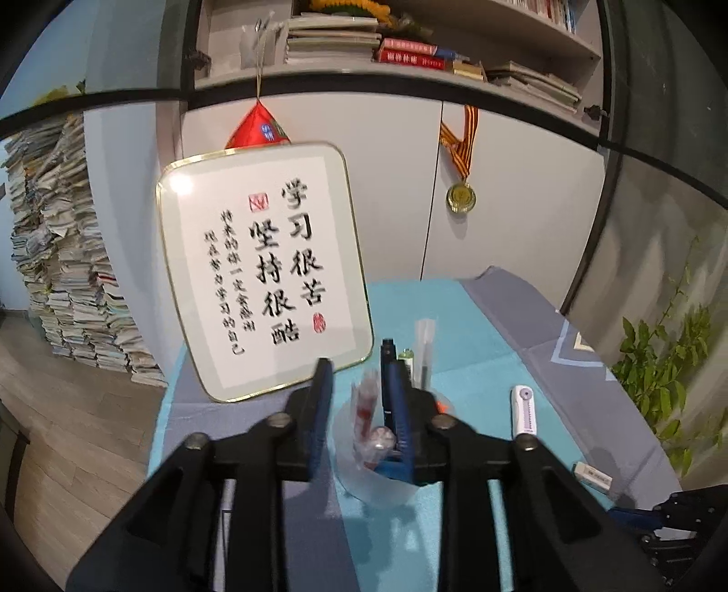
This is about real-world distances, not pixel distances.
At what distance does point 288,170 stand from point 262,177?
27 mm

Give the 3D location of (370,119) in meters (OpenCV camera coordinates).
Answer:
(0.009, -0.327, 0.441)

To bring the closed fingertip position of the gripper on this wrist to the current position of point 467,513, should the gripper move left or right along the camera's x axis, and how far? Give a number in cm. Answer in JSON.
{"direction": "right", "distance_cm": 2.2}

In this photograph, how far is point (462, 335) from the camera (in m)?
0.353

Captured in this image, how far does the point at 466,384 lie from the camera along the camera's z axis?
286 mm

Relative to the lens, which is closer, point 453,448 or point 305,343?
point 453,448

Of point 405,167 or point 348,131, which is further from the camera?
point 405,167

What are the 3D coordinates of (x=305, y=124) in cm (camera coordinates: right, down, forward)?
(-10.8, -31.6, 43.1)

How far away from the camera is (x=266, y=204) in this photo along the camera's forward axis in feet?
0.790

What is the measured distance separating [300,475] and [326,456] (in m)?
0.180

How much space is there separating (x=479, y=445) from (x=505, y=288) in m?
0.447

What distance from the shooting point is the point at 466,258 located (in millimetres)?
636

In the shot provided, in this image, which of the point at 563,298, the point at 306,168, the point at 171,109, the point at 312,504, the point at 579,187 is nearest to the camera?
the point at 312,504

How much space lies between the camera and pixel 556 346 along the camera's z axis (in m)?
0.332

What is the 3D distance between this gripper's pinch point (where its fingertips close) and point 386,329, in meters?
0.228

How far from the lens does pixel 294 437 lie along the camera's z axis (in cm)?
7.3

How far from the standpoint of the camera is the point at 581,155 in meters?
0.486

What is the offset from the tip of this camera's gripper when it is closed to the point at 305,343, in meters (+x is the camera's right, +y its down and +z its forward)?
(-0.060, 0.012, 0.145)

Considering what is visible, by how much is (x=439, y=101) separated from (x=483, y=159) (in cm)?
15.4

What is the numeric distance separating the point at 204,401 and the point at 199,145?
471 mm

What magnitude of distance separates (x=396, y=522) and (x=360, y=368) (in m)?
0.172

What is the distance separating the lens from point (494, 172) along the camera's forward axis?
20.37 inches

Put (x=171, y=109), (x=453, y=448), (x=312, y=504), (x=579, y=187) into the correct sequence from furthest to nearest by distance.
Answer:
(x=579, y=187)
(x=171, y=109)
(x=312, y=504)
(x=453, y=448)

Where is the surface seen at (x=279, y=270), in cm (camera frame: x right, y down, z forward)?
(-8.2, -2.6, 25.5)

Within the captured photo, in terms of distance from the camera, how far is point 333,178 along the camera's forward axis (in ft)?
0.871

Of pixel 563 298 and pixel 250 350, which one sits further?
pixel 563 298

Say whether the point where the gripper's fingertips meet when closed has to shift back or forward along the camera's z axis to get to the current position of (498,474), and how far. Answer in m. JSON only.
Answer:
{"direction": "back", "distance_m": 0.070}
